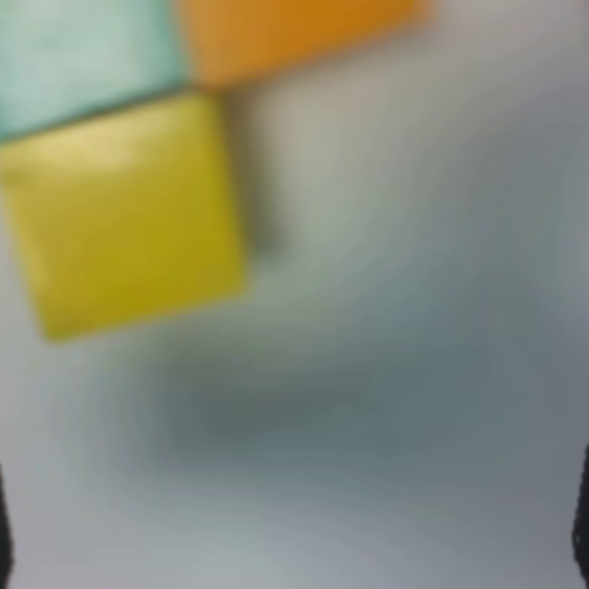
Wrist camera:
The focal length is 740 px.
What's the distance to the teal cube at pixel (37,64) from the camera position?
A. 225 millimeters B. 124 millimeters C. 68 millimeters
B.
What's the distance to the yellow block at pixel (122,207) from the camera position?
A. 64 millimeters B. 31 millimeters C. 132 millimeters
C.
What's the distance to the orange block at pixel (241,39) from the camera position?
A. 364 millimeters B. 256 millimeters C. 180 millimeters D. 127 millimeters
D.
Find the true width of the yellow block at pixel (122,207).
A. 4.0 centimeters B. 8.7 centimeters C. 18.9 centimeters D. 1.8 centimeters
A.
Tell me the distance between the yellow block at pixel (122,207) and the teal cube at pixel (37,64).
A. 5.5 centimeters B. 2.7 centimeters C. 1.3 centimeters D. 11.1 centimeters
B.
